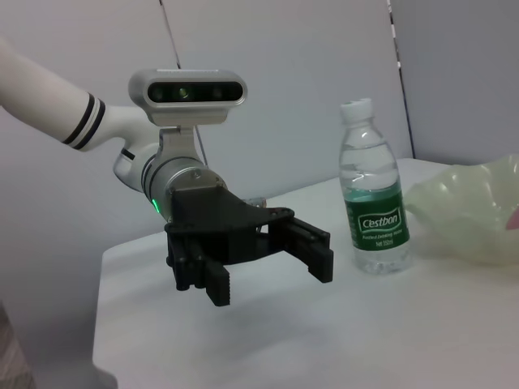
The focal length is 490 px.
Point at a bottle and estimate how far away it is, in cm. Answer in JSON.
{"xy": [373, 203], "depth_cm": 48.6}
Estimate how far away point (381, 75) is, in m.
0.941
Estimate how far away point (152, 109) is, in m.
0.355
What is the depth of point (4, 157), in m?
0.809
